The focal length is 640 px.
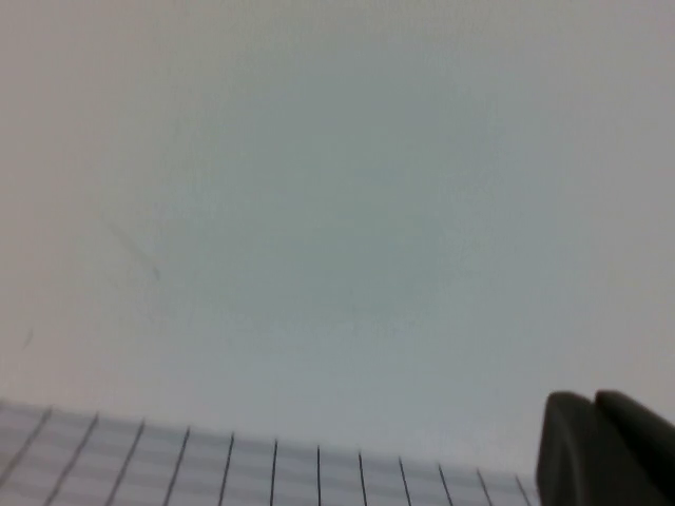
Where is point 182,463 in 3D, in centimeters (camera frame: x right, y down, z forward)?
(-15.8, 20.4, 66.6)

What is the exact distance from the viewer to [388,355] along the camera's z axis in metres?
0.681

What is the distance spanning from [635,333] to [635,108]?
0.779ft

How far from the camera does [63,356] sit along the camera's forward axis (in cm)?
65.9

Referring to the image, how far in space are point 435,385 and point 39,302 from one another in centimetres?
41.6

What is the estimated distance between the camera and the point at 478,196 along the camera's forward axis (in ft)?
2.075

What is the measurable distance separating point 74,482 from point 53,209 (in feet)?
0.847

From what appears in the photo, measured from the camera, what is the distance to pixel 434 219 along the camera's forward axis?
63.6cm

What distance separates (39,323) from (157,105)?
0.250 m

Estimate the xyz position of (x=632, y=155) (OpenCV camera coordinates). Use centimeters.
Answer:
(28.9, -10.9, 62.9)

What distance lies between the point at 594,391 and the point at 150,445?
1.590 feet

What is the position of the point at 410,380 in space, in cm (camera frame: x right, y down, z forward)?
(8.1, 12.3, 69.2)

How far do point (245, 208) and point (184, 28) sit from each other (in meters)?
0.169

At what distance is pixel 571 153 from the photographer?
2.050 feet

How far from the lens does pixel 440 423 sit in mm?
713

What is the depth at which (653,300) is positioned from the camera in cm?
67.8

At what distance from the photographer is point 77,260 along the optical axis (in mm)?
628

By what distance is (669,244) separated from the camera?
0.660 meters
